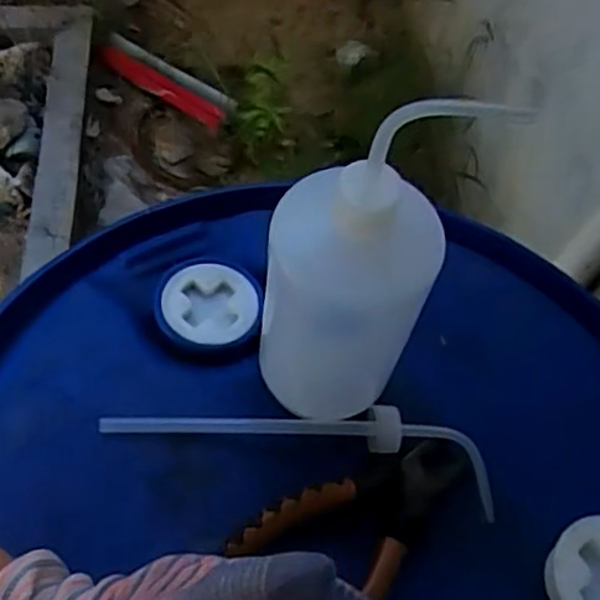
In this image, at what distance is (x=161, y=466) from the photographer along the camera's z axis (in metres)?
0.464

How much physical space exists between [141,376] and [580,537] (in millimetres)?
293

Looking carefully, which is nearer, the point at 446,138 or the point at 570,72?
the point at 570,72

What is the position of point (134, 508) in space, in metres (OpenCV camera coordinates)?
(-0.107, 0.133, 0.451)

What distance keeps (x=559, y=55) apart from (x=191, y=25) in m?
1.203

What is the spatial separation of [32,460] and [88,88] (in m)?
1.772

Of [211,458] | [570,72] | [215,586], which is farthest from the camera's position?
[570,72]

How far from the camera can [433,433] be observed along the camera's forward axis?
496 mm

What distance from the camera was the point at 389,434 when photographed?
1.594 feet

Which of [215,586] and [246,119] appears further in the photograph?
[246,119]

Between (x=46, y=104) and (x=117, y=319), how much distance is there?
5.209 ft

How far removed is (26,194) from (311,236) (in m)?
1.614

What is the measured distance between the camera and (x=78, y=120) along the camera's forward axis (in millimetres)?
1897

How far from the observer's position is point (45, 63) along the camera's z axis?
1960 millimetres

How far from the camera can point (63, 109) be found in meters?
1.895

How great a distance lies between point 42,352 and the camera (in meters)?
0.495

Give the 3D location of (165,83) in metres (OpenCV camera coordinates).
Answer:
(-0.386, -0.611, 2.007)

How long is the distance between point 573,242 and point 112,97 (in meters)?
1.320

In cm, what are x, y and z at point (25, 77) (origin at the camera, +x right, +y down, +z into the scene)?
(-77.2, -62.4, 194.1)

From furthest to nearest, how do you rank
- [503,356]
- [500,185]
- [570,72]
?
[500,185], [570,72], [503,356]

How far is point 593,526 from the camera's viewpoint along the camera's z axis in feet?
1.518

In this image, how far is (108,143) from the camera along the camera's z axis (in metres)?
1.904

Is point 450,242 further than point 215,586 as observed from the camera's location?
Yes
